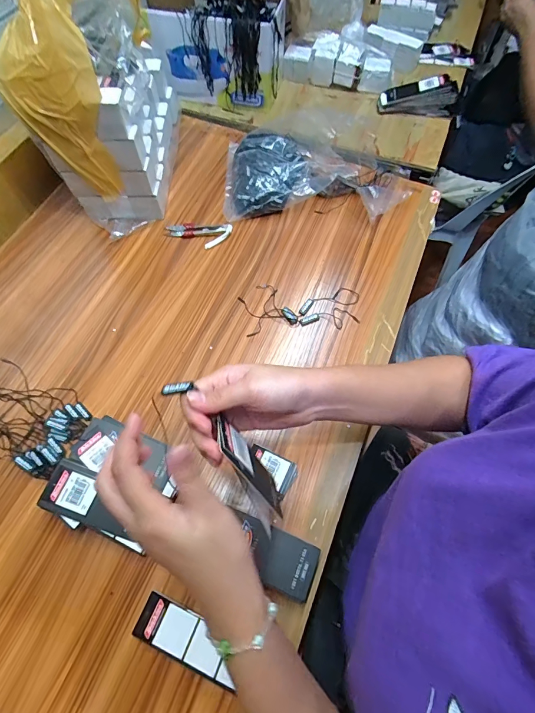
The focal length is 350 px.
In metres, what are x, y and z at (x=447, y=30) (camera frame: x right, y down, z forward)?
(0.449, -0.814, 0.883)

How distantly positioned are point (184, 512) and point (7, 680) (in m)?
0.296

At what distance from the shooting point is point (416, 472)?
305 mm

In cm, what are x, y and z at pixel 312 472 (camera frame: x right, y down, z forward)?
(5.4, 13.8, 42.0)

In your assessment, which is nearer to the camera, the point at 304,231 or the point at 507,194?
the point at 304,231

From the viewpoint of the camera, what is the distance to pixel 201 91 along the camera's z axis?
68.0cm

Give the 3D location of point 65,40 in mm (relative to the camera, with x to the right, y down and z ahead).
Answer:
(-216, -338, 378)

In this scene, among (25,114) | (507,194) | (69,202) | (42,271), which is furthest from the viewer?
(507,194)

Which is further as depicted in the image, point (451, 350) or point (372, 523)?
point (451, 350)

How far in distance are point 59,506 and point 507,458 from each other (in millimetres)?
407

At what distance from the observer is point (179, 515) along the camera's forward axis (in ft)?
0.750

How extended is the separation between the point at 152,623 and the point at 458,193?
1.211m

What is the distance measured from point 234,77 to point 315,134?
0.217 metres

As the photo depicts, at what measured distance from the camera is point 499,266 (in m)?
0.703

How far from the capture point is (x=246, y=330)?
19.54 inches

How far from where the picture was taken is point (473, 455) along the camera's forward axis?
0.845 feet

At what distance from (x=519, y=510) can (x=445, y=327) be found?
0.765 m

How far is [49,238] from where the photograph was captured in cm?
55.0

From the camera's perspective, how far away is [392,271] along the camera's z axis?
0.542m

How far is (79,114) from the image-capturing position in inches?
17.07

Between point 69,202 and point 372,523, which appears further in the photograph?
point 69,202

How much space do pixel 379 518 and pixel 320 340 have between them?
0.232m

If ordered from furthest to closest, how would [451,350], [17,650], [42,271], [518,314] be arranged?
1. [451,350]
2. [518,314]
3. [42,271]
4. [17,650]
